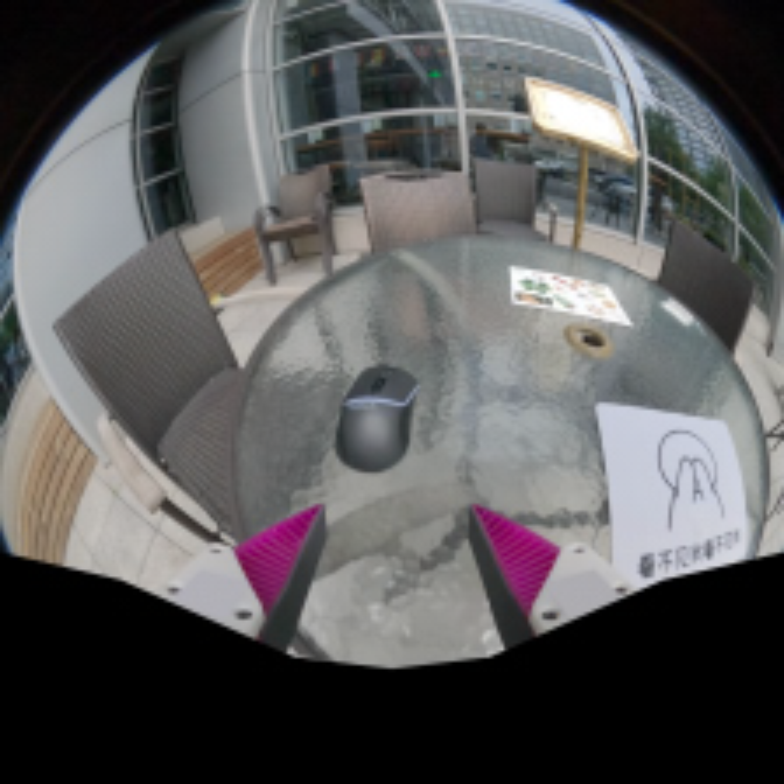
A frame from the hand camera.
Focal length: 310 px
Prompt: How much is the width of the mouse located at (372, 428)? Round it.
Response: 6 centimeters

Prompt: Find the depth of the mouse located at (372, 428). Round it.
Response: 25 centimeters

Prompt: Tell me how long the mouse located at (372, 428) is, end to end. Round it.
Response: 10 centimeters

